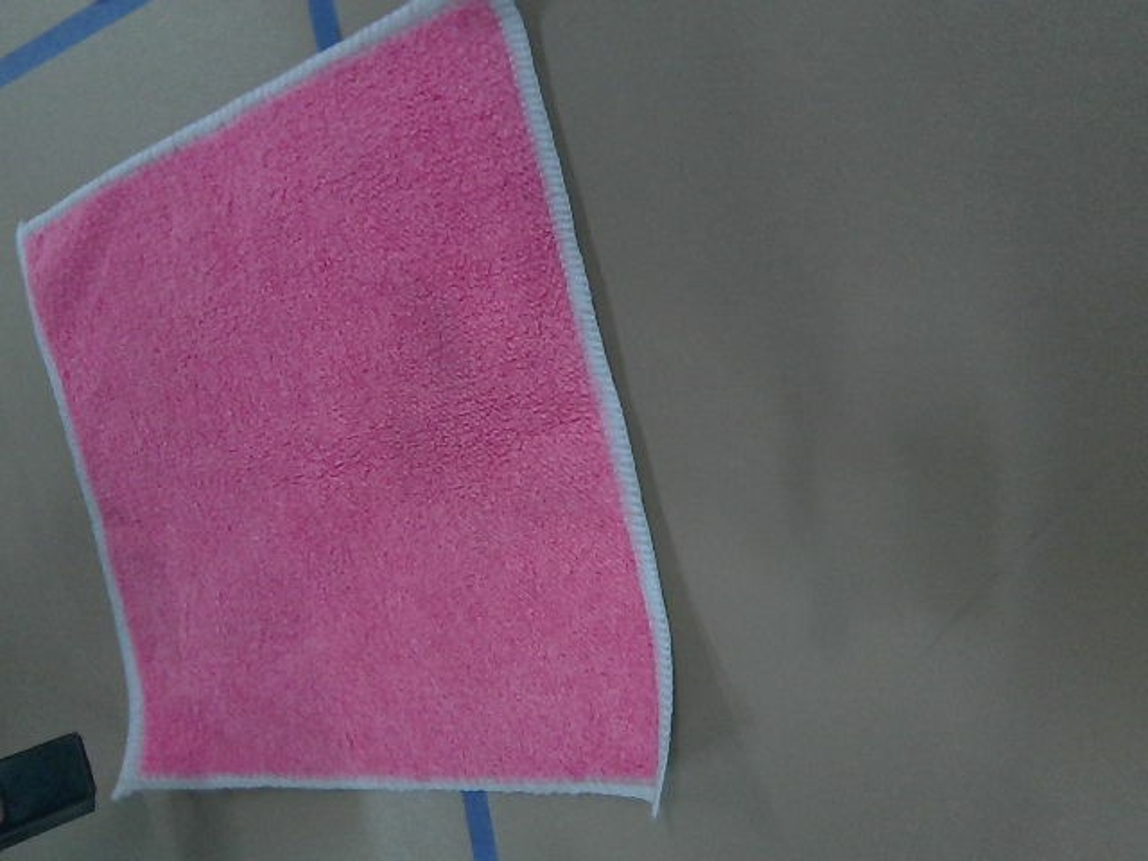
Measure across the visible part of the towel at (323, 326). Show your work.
Actual span ~ 24.5 cm
Edge pixels: (280, 79), (405, 787)
Apparent span = sqrt((405 - 280)**2 + (787 - 79)**2) = 719 px
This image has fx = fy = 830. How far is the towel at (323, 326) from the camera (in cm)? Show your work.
Distance from the camera = focal length * actual span / apparent span = 830 * 24.5 / 719 = 28.3 cm
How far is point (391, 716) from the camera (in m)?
0.287
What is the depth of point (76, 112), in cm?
31.8
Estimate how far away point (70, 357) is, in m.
0.338
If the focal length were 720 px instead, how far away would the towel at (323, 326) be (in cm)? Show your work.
Distance from the camera = focal length * actual span / apparent span = 720 * 24.5 / 719 = 24.5 cm
